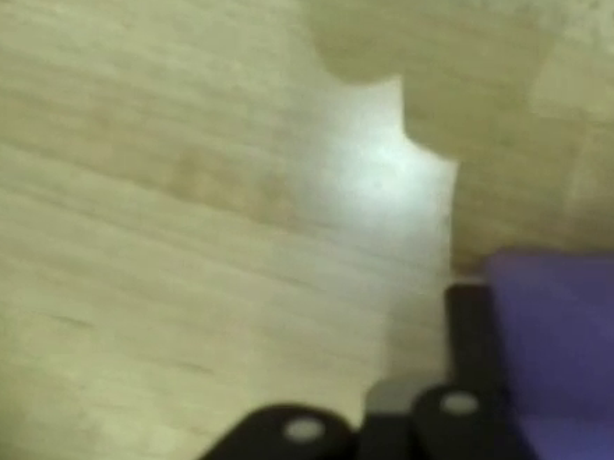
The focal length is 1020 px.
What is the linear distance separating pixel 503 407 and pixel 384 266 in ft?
0.192

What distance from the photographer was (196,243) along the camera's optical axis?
0.182 m

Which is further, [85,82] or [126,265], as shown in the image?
[126,265]

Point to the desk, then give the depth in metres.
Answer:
(92, 121), 0.170 metres

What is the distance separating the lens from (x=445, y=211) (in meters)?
0.171

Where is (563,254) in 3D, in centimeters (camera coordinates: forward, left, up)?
(17.1, -4.4, -0.4)

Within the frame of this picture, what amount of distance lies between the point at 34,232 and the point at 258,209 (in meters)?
0.040

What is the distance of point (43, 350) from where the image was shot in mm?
202

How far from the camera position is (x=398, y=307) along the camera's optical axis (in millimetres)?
185

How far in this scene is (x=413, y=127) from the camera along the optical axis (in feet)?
0.532

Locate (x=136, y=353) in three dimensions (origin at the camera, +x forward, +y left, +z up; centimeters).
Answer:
(20.0, 3.2, -2.4)

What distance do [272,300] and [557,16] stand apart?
73 millimetres

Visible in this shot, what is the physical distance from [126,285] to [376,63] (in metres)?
0.065

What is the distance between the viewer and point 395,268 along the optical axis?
180mm

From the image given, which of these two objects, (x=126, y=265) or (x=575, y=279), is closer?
(x=575, y=279)

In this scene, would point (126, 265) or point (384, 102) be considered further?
point (126, 265)

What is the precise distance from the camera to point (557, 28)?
149mm

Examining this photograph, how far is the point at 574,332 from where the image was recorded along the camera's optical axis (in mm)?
151
